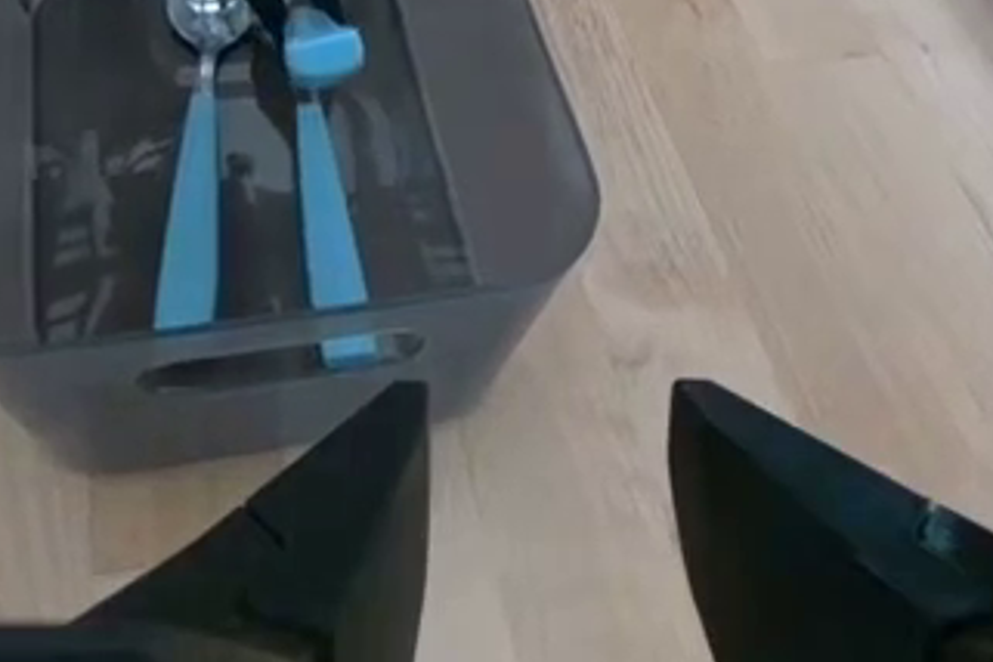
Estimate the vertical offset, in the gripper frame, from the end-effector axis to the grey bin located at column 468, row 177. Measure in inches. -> Down 1.1 inches.
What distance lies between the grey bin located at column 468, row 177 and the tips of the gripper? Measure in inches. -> 7.5 inches.
